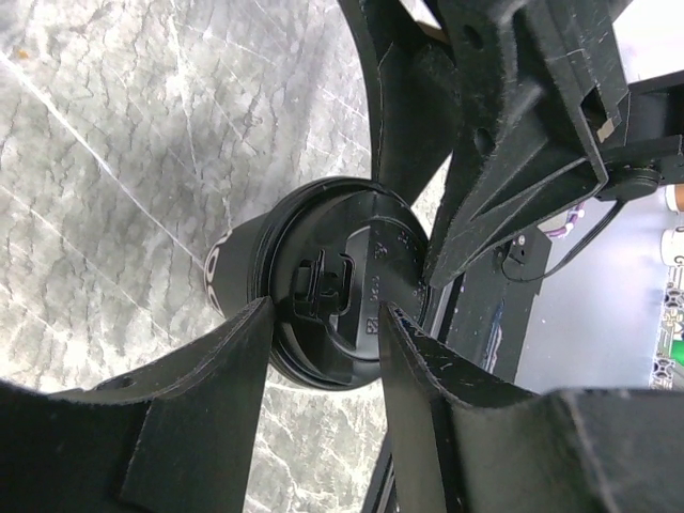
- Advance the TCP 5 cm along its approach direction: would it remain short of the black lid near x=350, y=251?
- no
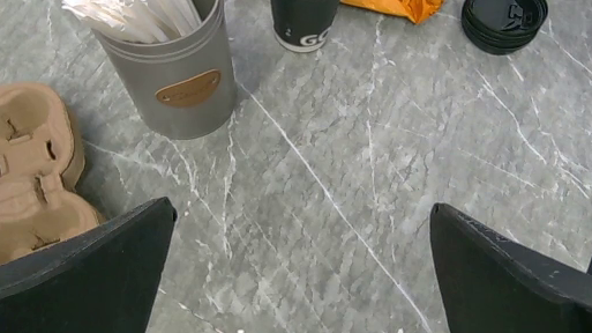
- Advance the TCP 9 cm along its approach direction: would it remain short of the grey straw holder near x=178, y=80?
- yes
